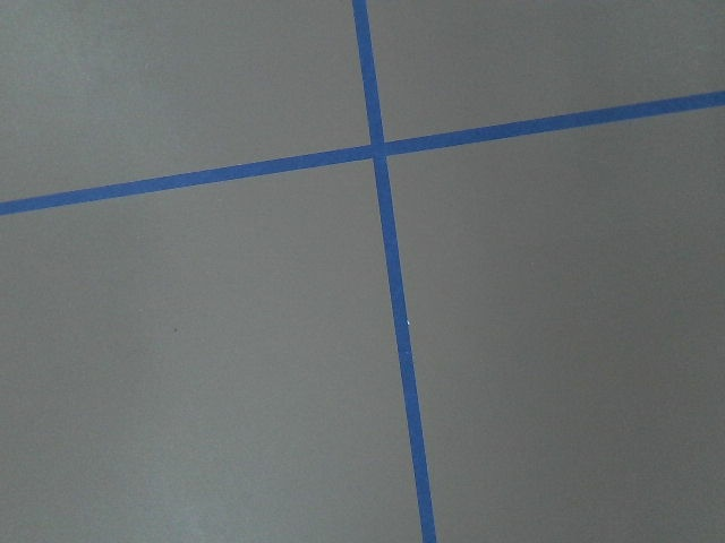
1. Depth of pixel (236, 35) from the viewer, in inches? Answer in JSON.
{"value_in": 16}
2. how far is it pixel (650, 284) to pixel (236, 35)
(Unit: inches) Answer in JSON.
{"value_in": 14}
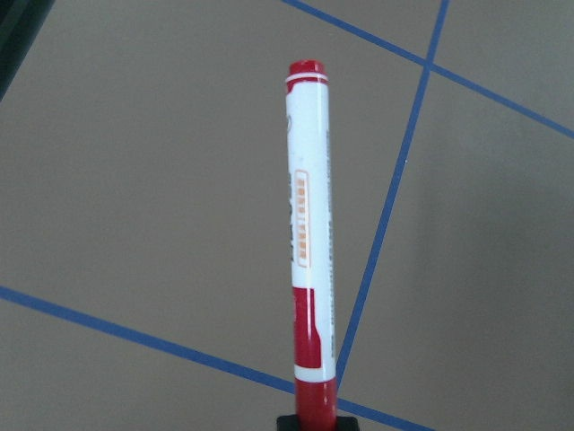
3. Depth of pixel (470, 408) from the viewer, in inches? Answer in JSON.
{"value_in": 18}
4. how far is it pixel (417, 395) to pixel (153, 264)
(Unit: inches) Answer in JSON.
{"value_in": 12}
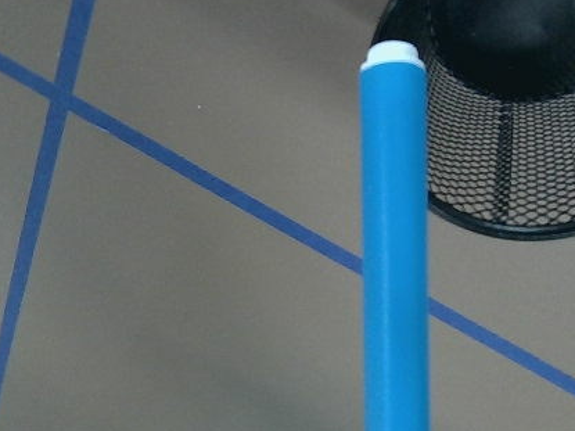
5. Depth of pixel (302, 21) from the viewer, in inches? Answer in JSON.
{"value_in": 11}
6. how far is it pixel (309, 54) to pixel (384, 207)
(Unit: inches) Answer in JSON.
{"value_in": 7}
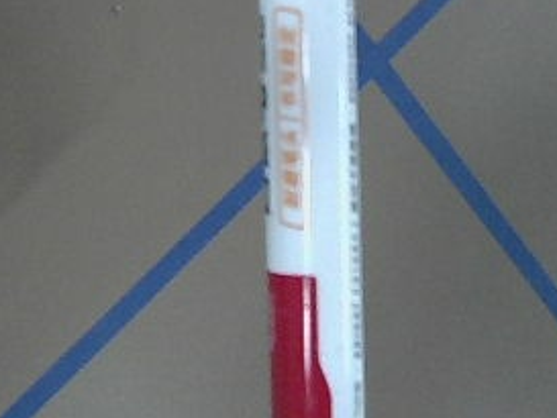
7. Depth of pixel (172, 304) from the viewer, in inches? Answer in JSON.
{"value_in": 16}
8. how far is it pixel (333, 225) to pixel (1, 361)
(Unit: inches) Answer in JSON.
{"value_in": 10}
